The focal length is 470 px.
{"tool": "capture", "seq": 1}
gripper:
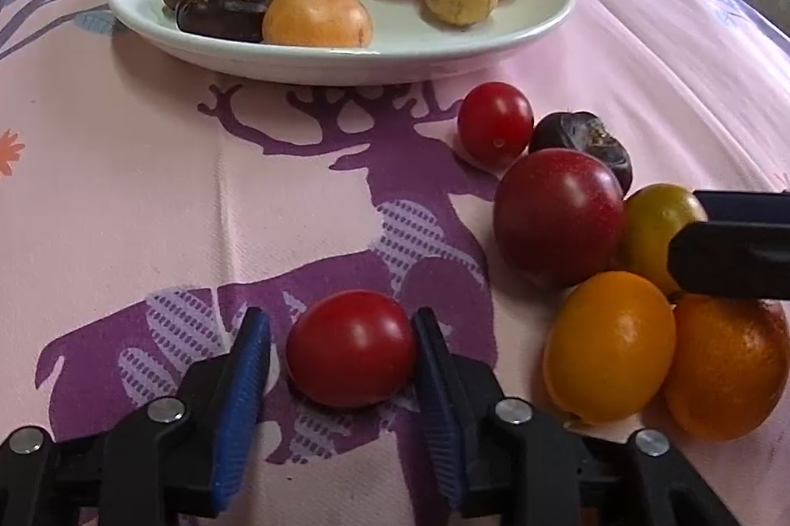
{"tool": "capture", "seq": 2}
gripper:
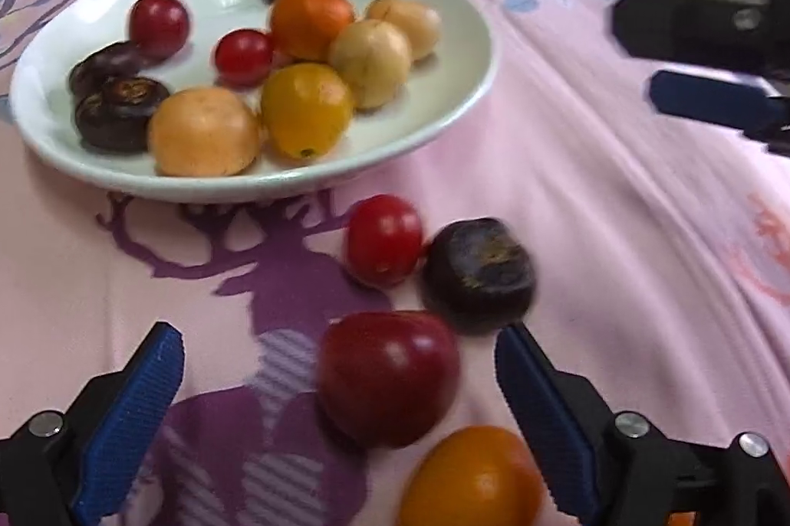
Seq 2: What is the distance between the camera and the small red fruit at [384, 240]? about 15.2 cm
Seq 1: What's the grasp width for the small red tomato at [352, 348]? about 3.1 cm
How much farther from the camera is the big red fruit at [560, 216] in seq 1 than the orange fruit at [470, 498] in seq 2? 2.4 cm
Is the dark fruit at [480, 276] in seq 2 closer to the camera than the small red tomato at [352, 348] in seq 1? no
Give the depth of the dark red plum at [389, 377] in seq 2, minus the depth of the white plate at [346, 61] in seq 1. -4.2 cm
